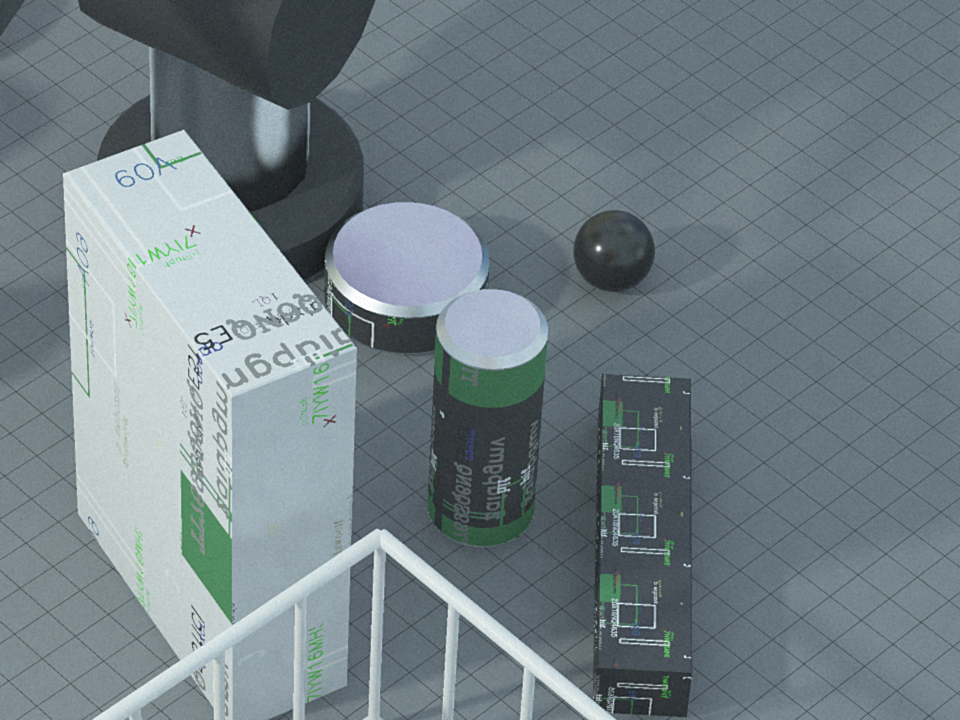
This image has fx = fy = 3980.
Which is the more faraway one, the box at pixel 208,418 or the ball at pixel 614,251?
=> The ball.
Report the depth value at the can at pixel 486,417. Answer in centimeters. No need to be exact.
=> 189 centimeters.
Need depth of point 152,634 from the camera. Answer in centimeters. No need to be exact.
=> 191 centimeters.
